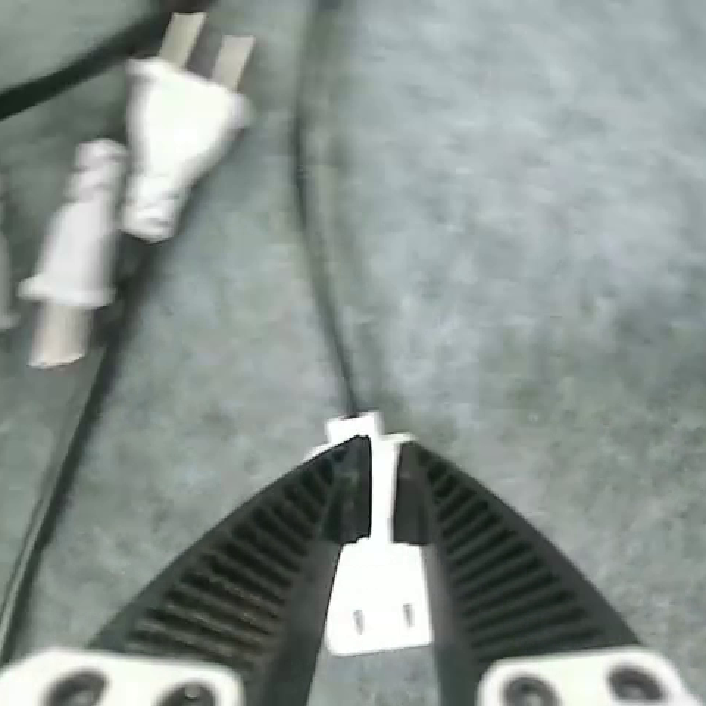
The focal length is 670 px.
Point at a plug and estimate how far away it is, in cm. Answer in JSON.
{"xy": [184, 116], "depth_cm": 17.2}
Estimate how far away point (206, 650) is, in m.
0.080
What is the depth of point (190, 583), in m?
0.090
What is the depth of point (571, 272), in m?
0.176
